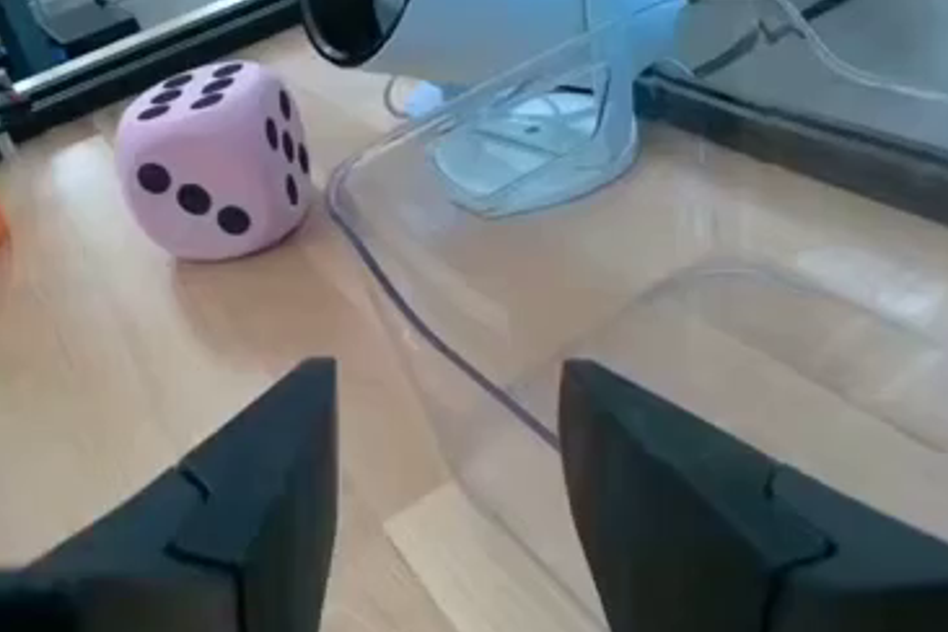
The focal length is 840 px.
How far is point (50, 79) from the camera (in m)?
0.743
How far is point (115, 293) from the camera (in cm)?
43.8
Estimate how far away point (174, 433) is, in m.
0.333
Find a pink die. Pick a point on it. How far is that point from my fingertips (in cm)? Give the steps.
Where the fingertips would meet: pixel (457, 401), depth ≈ 10.9 cm
Pink die: pixel (213, 154), depth ≈ 39.8 cm
Forward = object depth − fingertip depth = 39.8 − 10.9 = 28.9 cm
Right of the fingertips ≈ -8.8 cm
Down from the fingertips ≈ -6.8 cm
Total distance = √(forward² + right² + down²) = √(28.9² + (-8.8)² + (-6.8)²) = 31.0 cm
